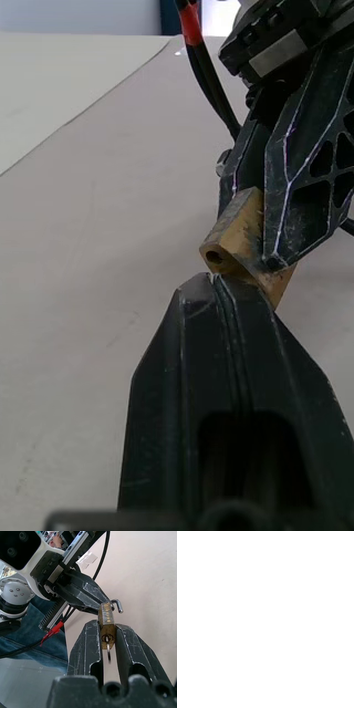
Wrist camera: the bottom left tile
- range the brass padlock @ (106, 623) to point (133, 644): 24 mm
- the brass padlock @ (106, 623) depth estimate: 88 mm
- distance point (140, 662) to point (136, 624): 173 mm
